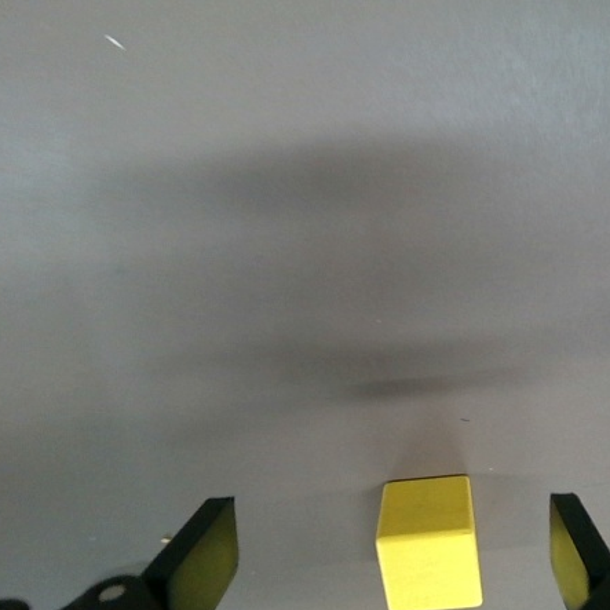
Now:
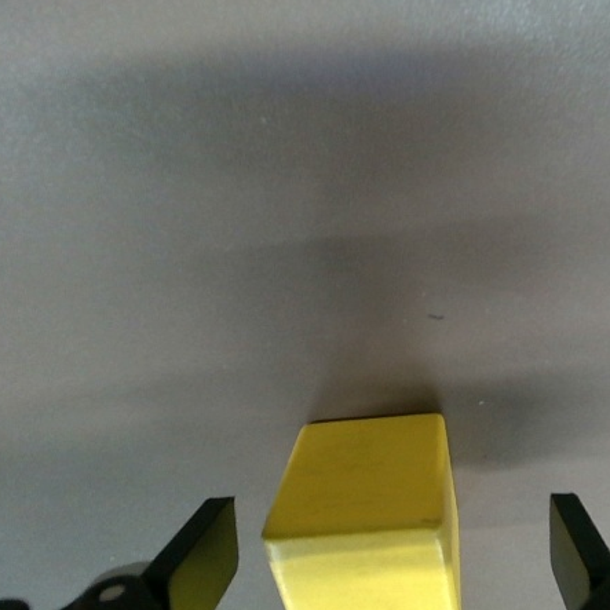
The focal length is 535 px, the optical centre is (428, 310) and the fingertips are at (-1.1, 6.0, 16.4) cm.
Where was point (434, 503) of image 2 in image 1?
[466, 519]
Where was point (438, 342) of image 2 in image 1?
[465, 434]
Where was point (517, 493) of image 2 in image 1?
[513, 526]
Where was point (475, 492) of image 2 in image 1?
[488, 524]
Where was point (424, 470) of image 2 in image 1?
[459, 503]
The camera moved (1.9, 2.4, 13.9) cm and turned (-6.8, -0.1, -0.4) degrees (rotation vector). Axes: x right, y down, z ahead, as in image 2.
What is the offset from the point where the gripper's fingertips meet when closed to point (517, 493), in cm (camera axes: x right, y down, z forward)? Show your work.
Same point in image 1: (513, 526)
Lens distortion: small
Corrected for the turn = (513, 526) rotated by (6.8, 0.1, 0.4) degrees = (509, 456)
Parallax in y = 456 − 493 = -37 px
Pixels from centre = 456 − 310 = 146 px
Depth = (focal length × move down − pixels from centre × move ahead) / parallax = (535 × 2.4 − 146 × 13.9) / (-37) = (1284 − 2029.4) / (-37) = -745.4 / (-37) = 20.1 cm
Right of the camera = (x − centre x) × depth / focal length = (517 − 428) × 20.1 / 535 = 3.3 cm
Down from the camera = (y − centre y) × depth / focal length = (493 − 310) × 20.1 / 535 = 6.9 cm
Offset = (right, down, depth) − fingertips = (3.3, 6.9, 20.1) − (-1.1, 6.0, 16.4) = (4.4, 0.9, 3.7) cm
Between the fingers? no
